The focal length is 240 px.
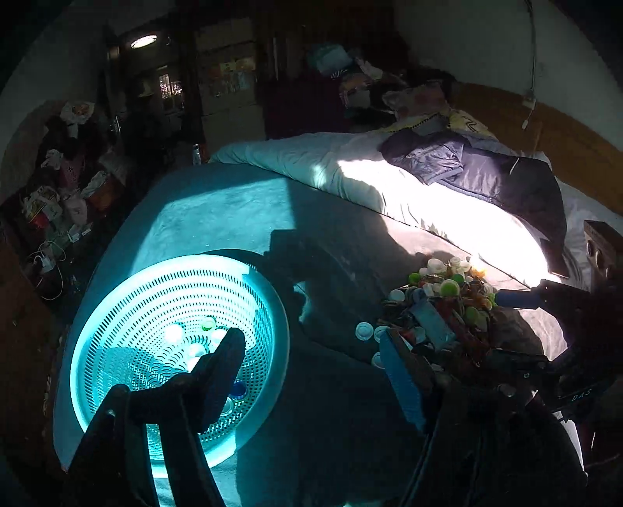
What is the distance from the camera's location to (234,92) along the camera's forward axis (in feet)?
4.16

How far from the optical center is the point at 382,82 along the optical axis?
4.251 ft

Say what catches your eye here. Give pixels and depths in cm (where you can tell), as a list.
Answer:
- wooden headboard (564, 136)
- white duvet (389, 183): 64.1 cm
- light blue perforated basket (116, 323): 30.5 cm

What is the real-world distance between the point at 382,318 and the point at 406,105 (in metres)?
1.41

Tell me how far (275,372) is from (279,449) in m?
0.14

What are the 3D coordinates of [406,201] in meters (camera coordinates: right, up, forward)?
(0.267, 0.185, 0.620)

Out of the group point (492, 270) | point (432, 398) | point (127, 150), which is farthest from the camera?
point (127, 150)

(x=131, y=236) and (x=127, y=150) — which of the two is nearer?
(x=131, y=236)

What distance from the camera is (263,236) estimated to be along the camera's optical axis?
0.61 metres

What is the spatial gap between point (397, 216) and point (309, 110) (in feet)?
4.14

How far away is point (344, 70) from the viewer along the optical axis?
4.444 feet

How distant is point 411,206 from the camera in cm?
61.6

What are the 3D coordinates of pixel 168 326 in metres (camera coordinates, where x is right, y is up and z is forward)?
(-0.272, -0.113, 0.384)

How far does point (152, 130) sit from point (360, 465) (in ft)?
11.15

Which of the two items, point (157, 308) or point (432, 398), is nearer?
point (432, 398)

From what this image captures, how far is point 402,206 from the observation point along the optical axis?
2.071 ft

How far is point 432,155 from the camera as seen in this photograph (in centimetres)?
62.3

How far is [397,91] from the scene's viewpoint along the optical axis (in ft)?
3.83
